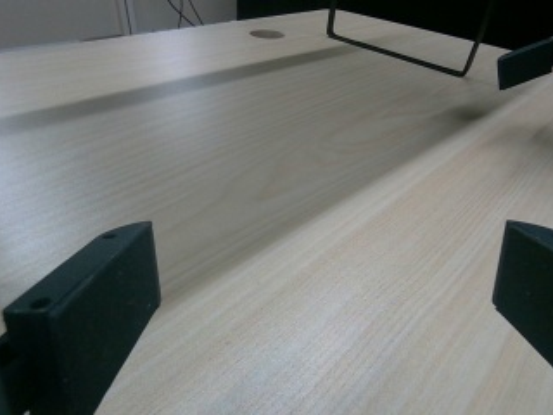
Q1. How far does the camera sit from the point at 438,389? Answer in millimetres. A rough figure will do. Number only.
A1. 154

Q2. How far does the camera sit from the point at 104,308? Answer in millimetres. A rough figure will do. Number only.
A2. 73

Q3. How far does the camera sit from the point at 201,220? Answer in millimetres. A rough figure will do. Number only.
A3. 235

Q4. How far does the camera sit from the point at 206,185? Answer in millimetres. A rough figure will do. Number only.
A4. 264

Q5. How far does the camera sit from the point at 346,261? Answer in millimetres. A rough figure will do. Number only.
A5. 212

Q6. How far does the camera sit from the point at 215,237? Answer in millimetres. A rough figure will do. Number only.
A6. 223

Q7. Can you tell how far the point at 317,336 is from the camera? Answer in millimetres. A rough figure will do. Number only.
A7. 173

Q8. Please give distance of the point at 317,336 from the point at 104,308. Answer in millimetres. A rough figure will do. Number only.
A8. 119

